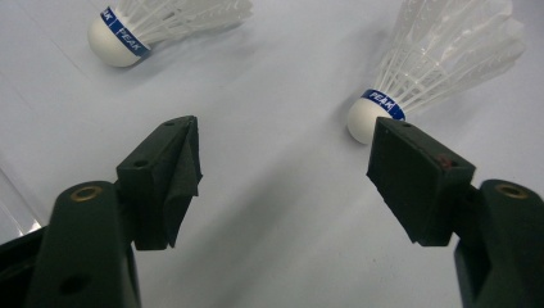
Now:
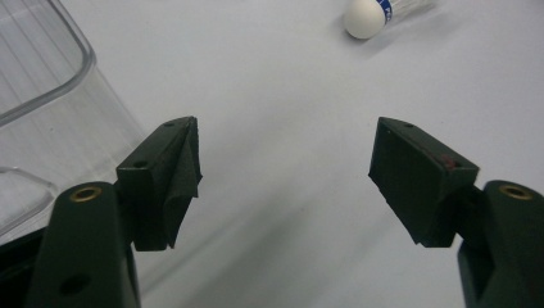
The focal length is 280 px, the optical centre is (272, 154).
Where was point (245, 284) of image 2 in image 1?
out of view
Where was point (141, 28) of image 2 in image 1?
[95, 138]
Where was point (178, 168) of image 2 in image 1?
on the gripper
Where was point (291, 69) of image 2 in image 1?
[283, 188]
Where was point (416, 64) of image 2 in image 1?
hidden
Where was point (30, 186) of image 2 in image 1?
out of view
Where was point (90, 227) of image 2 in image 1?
on the gripper
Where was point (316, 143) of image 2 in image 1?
[313, 288]
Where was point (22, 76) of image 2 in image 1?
out of view
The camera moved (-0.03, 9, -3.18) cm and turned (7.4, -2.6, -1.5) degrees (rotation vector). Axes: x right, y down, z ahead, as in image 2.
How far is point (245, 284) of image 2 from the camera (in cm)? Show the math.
Match in image 1: out of view, so can't triangulate
Depth by eye ≈ 12.9 cm
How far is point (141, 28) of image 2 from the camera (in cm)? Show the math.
Match in image 1: (95, 138)
Lens distortion: small
With the camera's turn undone = (95, 138) rotated by (-7.4, 2.6, 1.5) degrees = (112, 170)
Disparity in y = 170 − 28 = 142 px
Pixels from centre = 170 − 154 = 16 px
Depth = (focal length × move down − pixels from centre × move ahead) ÷ disparity = (280 × 9 − 16 × (-3.18)) ÷ 142 = (2520 − (-50.88)) ÷ 142 = 2570.88 ÷ 142 = 18.1 cm
